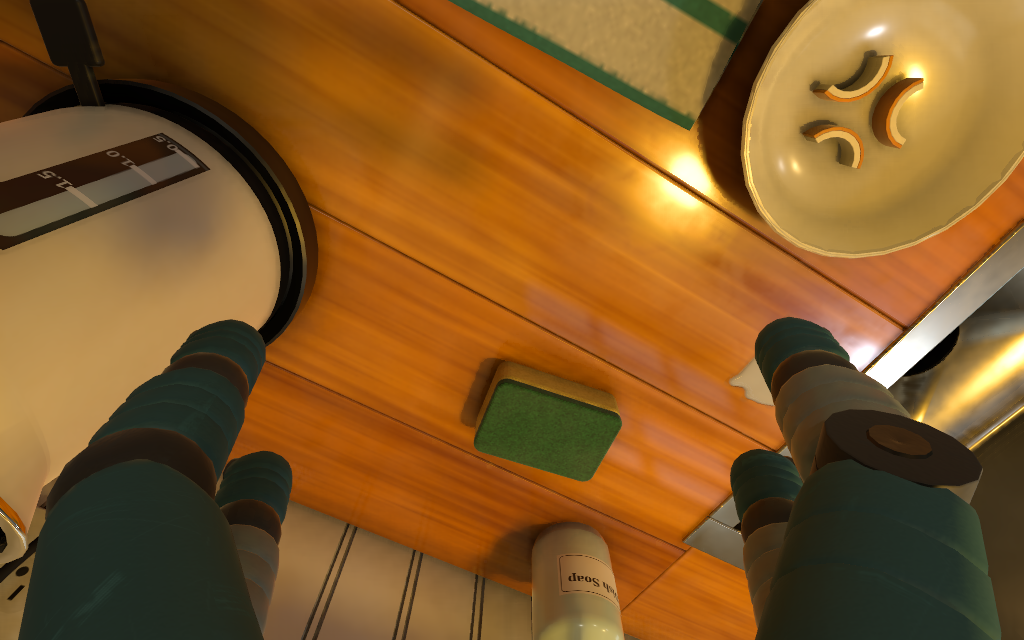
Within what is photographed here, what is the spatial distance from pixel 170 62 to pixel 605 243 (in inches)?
10.94

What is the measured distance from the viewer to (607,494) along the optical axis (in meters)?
0.426

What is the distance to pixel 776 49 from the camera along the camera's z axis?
0.240 m

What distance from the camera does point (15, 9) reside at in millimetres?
275

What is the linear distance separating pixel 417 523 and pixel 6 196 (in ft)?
1.196

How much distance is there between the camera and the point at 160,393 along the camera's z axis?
8.2cm

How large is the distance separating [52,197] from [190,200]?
2.24 inches

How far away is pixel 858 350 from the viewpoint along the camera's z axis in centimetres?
35.8

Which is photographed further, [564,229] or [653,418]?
[653,418]

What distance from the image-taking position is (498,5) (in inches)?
10.54

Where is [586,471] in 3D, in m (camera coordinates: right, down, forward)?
(0.056, 0.113, 0.373)

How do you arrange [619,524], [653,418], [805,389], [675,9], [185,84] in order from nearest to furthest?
1. [805,389]
2. [675,9]
3. [185,84]
4. [653,418]
5. [619,524]

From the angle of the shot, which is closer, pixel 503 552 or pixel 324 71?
pixel 324 71

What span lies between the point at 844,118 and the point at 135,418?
349mm

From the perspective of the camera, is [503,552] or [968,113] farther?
[503,552]

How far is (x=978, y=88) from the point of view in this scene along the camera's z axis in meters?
0.266

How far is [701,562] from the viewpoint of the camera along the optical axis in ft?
1.513

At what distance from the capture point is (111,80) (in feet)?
0.884

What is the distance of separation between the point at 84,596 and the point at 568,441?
1.085 ft

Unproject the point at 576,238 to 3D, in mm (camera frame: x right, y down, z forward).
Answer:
(42, -53, 326)

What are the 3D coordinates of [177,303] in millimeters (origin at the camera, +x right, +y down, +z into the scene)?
(-151, -7, 224)

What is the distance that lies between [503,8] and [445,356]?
0.223m

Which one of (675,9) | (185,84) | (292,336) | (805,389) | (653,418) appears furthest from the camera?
(653,418)
